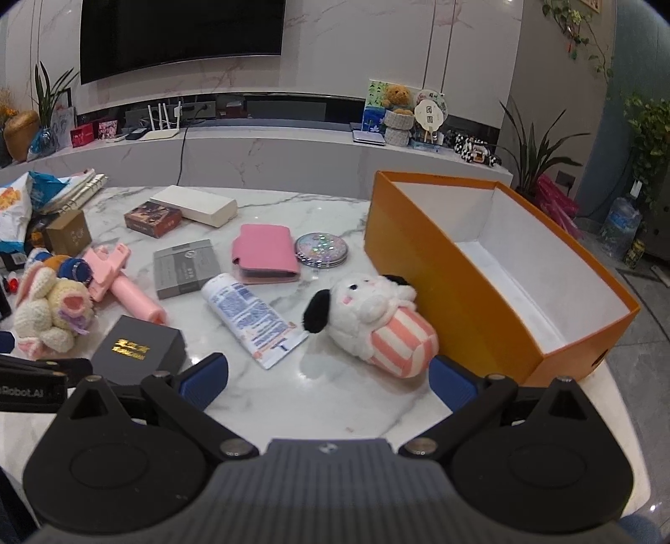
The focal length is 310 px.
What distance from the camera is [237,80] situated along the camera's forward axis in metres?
1.316

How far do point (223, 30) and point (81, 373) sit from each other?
61.18 inches

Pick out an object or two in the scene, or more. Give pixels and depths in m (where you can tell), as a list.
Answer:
- round glitter mirror (321,249)
- orange box (444,293): 0.264 m
- plush dog (373,318): 0.250 m

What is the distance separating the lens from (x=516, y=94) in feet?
4.171

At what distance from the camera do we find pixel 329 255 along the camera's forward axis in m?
0.404

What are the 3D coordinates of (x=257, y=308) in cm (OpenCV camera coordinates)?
(-7.1, 2.7, 30.9)

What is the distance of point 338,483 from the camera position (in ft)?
0.150

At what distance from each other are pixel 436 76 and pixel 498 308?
5.133 ft

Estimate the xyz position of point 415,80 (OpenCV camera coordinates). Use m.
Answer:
(0.430, -1.004, 1.305)

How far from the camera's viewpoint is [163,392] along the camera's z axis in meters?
0.075

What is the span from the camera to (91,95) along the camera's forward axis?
124.4cm

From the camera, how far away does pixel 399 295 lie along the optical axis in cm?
26.9

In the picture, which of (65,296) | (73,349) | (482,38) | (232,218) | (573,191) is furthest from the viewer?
(573,191)

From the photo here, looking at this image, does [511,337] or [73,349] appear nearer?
[511,337]

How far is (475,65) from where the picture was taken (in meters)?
1.209

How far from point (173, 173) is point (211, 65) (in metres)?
0.607

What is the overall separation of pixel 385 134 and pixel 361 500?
1566mm

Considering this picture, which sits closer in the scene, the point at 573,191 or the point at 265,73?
the point at 265,73
